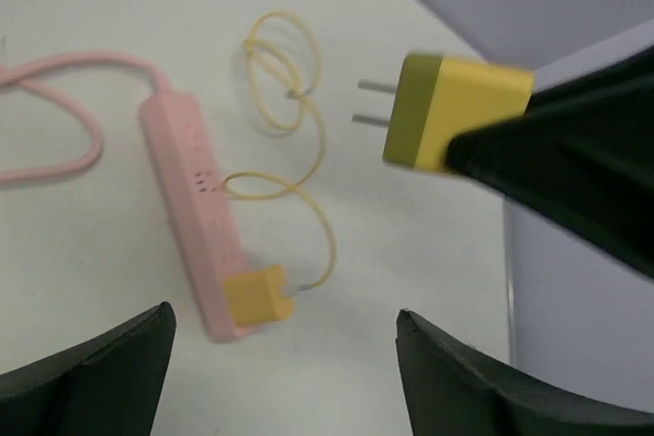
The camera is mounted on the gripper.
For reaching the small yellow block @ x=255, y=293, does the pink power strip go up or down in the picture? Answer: down
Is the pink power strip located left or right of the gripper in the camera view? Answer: left
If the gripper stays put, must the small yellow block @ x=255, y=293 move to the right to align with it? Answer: yes
